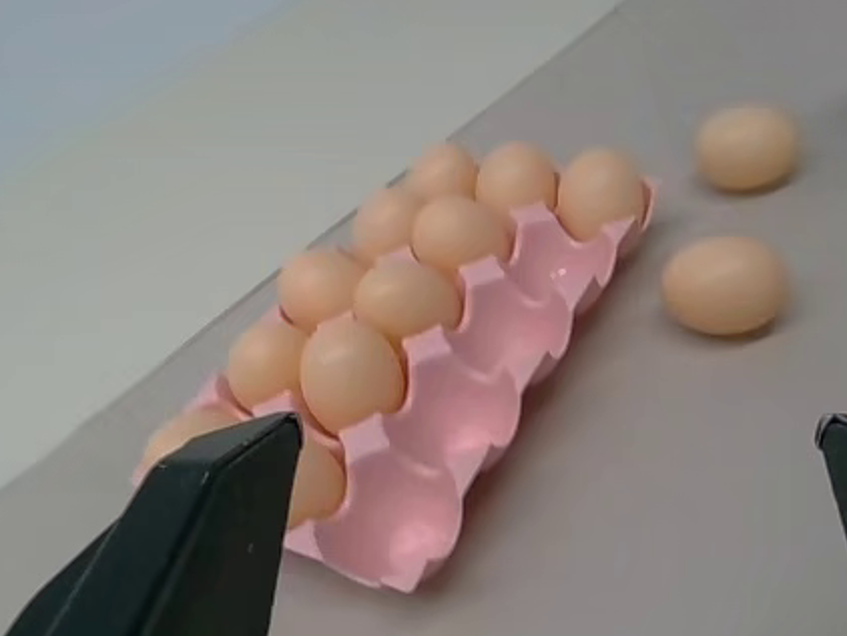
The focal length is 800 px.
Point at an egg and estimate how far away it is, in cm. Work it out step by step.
Pixel: (723, 285)
Edges: (662, 292), (788, 279)
Apparent size = √((788 - 662)² + (292 - 279)²) = 127 px
Physical size ≈ 4.5 cm
Depth = focal length × physical size / apparent size = 800 × 4.5 / 127 = 28.3 cm
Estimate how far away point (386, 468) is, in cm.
26.9
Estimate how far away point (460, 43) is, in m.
0.598
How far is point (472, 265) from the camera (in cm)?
32.1
